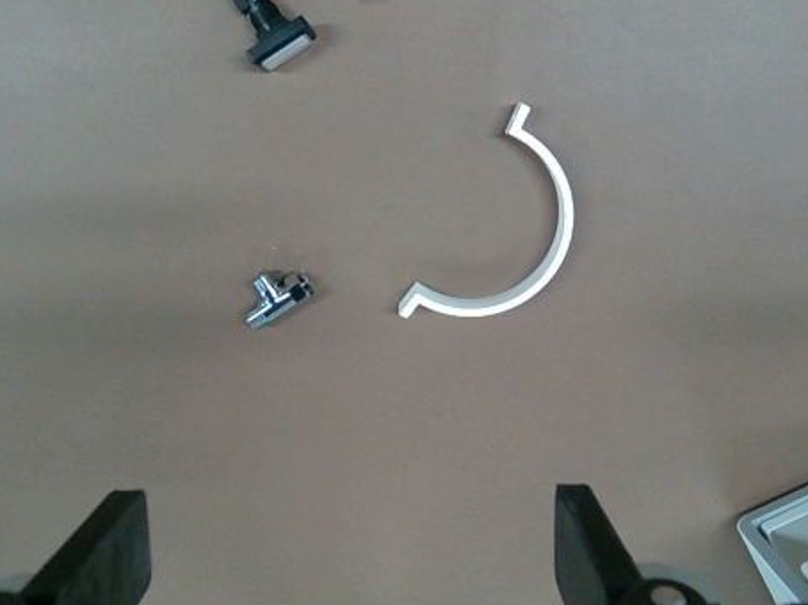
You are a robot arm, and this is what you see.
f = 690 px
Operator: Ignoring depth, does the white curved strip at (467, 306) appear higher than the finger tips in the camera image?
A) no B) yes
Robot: B
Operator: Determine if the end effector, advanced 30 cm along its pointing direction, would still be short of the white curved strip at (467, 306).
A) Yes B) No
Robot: A
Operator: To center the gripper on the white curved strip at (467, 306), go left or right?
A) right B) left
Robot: A
